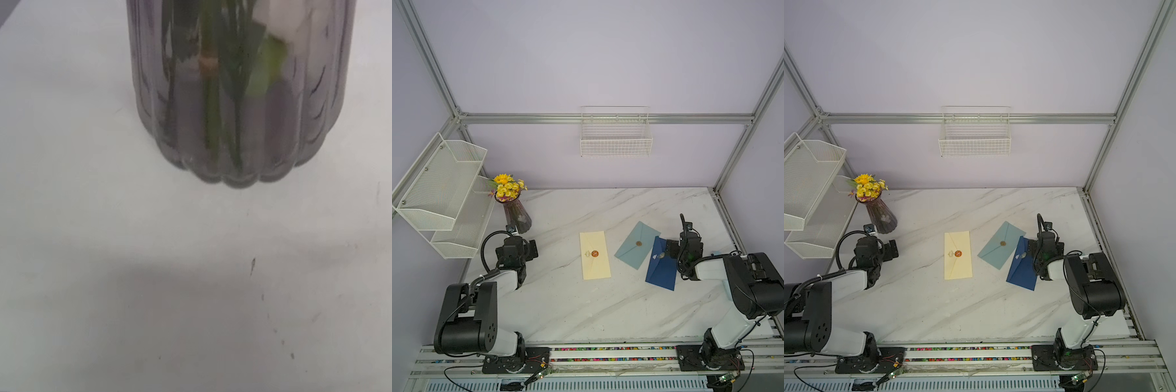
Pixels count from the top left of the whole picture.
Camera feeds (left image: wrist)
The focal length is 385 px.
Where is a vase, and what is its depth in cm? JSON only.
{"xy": [237, 40], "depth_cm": 12.7}
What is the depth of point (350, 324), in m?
0.163
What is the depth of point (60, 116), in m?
0.228
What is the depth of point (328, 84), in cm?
15.9
